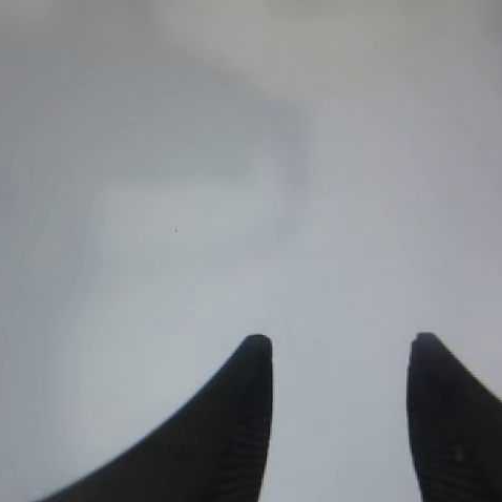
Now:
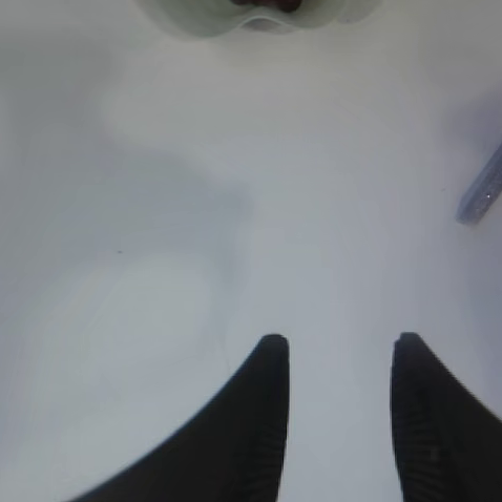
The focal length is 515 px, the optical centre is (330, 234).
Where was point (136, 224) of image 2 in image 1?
[189, 201]
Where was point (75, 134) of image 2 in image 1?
[118, 102]
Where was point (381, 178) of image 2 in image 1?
[461, 144]
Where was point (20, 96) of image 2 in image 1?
[58, 59]
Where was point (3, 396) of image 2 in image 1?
[72, 373]
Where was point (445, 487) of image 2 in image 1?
on the gripper
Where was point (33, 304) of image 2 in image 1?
[92, 284]
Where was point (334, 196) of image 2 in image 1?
[405, 167]
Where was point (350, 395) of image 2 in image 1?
hidden
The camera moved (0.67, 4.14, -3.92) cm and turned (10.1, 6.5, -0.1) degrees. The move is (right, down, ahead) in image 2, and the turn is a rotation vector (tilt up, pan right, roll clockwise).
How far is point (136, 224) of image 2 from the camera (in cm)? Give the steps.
Same point in image 1: (189, 201)
Lens distortion: small
Without the rotation = (189, 201) rotated by (-10.1, -6.5, 0.1) degrees = (123, 292)
Parallax in y = 292 - 224 = 68 px
Pixels from centre = 292 - 234 = 58 px
Depth = (focal length × move down - pixels from centre × move ahead) / parallax = (515 × 4.14 - 58 × (-3.92)) / 68 = (2132.1 - (-227.36)) / 68 = 2359.46 / 68 = 34.7 cm
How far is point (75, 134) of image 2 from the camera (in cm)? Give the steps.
Same point in image 1: (118, 102)
Lens distortion: small
Without the rotation = (118, 102) rotated by (-10.1, -6.5, 0.1) degrees = (54, 191)
Parallax in y = 191 - 134 = 57 px
Pixels from centre = 191 - 234 = -43 px
Depth = (focal length × move down - pixels from centre × move ahead) / parallax = (515 × 4.14 - (-43) × (-3.92)) / 57 = (2132.1 - 168.56) / 57 = 1963.54 / 57 = 34.4 cm
